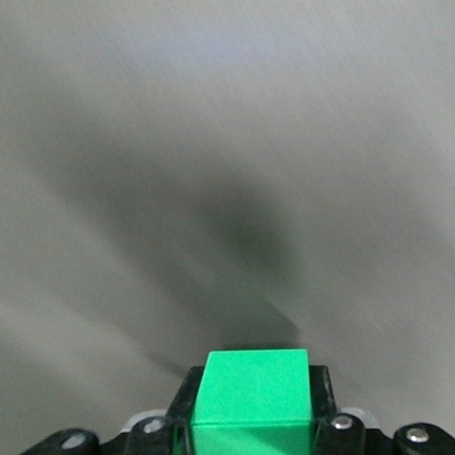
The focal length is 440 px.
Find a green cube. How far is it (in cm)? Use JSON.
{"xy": [252, 419], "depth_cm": 12.3}
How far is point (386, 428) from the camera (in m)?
0.18
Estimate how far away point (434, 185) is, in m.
0.14
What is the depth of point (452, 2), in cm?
11.8
